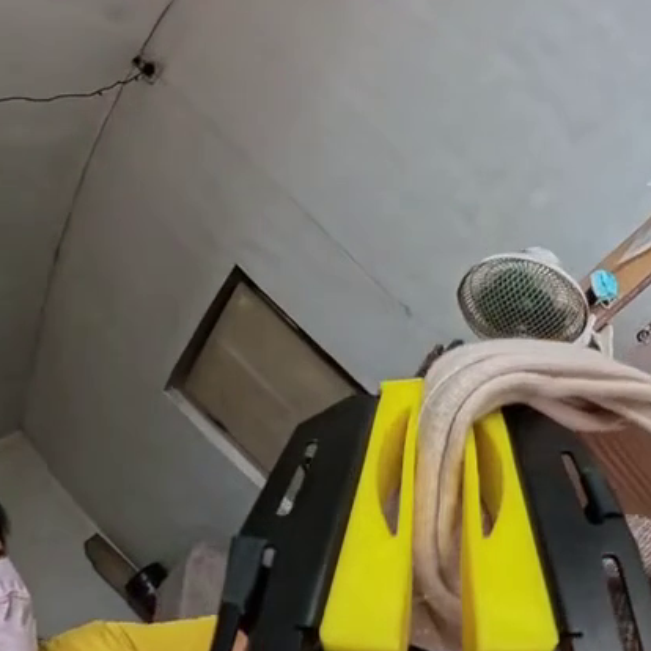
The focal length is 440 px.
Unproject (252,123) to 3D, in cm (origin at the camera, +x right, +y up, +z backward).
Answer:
(-37.5, 95.5, -201.6)

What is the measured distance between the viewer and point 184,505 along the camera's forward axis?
3.104 m

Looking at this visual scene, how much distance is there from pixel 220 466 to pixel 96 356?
4.012 feet

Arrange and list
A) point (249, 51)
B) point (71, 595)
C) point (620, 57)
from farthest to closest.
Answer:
1. point (71, 595)
2. point (249, 51)
3. point (620, 57)

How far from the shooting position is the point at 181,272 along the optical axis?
8.055ft

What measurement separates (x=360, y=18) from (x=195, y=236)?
1341mm

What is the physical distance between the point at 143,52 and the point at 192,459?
250.9 cm

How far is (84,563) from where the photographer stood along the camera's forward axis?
3483 millimetres

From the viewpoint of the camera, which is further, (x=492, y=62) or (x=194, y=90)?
(x=194, y=90)

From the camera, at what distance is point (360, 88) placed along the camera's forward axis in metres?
1.765

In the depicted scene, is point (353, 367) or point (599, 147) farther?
point (353, 367)

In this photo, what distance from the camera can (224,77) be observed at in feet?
6.607

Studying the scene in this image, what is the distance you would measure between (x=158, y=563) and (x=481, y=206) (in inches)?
152.44

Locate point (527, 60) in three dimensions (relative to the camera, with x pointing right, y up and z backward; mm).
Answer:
(739, 1085, -1469)

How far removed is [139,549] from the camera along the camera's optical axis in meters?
3.666

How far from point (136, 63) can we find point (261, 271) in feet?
4.769

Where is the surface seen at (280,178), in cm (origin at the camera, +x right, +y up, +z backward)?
(-22.5, 68.4, -203.6)

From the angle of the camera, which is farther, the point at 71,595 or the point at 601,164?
the point at 71,595

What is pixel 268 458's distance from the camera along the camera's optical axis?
8.766ft

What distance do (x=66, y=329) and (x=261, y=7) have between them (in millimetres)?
2550

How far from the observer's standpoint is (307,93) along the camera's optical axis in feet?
6.124

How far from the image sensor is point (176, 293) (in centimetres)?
251.6

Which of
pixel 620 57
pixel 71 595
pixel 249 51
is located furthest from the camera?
pixel 71 595
